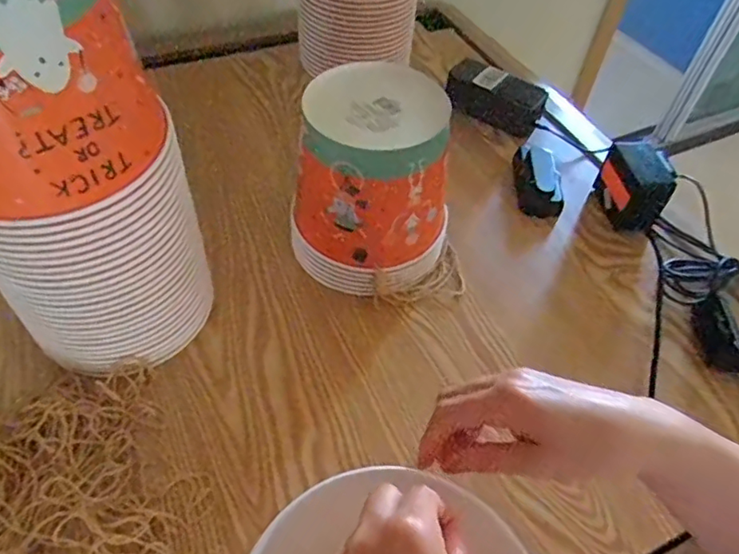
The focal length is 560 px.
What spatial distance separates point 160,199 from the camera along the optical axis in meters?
0.409

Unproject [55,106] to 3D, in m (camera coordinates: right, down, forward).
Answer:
(-0.175, -0.095, 0.313)

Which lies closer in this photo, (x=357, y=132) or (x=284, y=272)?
(x=357, y=132)

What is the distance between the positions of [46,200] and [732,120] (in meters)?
2.325

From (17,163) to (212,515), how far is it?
0.280 meters

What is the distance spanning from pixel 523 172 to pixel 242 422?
42.8 cm

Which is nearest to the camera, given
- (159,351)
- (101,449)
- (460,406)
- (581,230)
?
(460,406)

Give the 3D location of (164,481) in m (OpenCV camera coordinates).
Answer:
(-0.159, 0.159, 0.436)

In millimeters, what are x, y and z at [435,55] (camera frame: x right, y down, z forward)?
(101, -339, 857)

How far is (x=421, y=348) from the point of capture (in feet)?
1.756

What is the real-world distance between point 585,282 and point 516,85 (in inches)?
11.35

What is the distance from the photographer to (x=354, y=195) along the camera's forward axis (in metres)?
0.480

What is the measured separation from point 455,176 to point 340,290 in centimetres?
21.3

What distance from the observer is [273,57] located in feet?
2.699

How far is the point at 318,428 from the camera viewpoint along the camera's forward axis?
0.482 metres

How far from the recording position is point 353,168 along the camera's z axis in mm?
464

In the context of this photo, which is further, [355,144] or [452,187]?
[452,187]

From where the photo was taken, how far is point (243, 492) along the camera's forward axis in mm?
441

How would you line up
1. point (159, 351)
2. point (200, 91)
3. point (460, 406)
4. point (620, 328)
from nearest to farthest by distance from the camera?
point (460, 406) < point (159, 351) < point (620, 328) < point (200, 91)

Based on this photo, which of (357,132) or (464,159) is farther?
(464,159)

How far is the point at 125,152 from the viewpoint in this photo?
360mm

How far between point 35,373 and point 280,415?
217mm

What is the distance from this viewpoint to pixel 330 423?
48.5 cm
